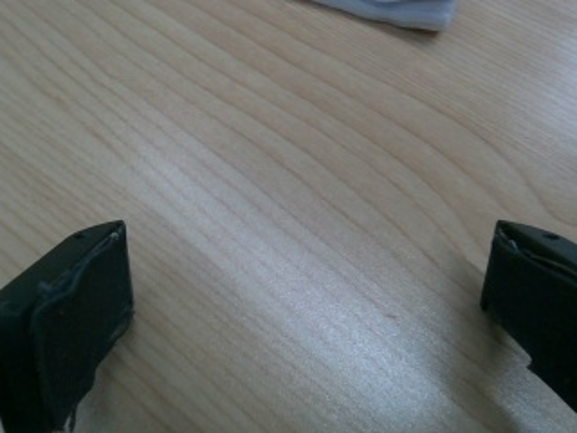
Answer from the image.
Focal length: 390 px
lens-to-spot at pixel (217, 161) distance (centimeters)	12
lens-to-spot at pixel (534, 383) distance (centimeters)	9
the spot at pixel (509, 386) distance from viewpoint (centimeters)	9
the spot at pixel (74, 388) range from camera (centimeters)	6
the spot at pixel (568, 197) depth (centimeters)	12
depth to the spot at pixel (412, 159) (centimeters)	12
